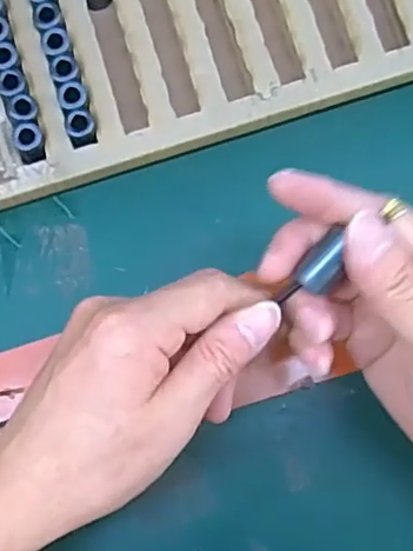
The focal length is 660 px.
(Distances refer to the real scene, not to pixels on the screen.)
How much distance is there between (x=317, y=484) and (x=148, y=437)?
16.6 cm

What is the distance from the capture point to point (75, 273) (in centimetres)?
39.9

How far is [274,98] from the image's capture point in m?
0.390

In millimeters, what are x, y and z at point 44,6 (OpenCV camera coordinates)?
(-97, -158, 392)

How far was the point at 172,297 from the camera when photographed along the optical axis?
10.42 inches

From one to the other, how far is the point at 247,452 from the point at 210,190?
158 mm

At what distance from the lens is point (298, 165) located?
0.407 meters

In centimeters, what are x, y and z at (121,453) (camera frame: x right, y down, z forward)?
(-3.3, 7.0, 25.2)

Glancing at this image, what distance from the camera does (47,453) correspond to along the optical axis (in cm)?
24.9

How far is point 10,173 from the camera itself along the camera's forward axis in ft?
1.242

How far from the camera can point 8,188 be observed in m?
0.381

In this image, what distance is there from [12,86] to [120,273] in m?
0.126

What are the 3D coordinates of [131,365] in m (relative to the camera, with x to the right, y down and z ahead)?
(-0.030, 0.035, 0.253)

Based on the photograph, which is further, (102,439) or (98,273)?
(98,273)

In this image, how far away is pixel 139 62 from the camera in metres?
0.395

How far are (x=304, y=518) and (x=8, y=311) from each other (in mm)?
214

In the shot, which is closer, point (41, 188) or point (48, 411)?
point (48, 411)

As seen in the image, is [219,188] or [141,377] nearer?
[141,377]

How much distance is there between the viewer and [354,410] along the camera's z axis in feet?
1.272

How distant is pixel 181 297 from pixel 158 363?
2.8 cm

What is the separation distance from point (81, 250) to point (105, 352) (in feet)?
0.522
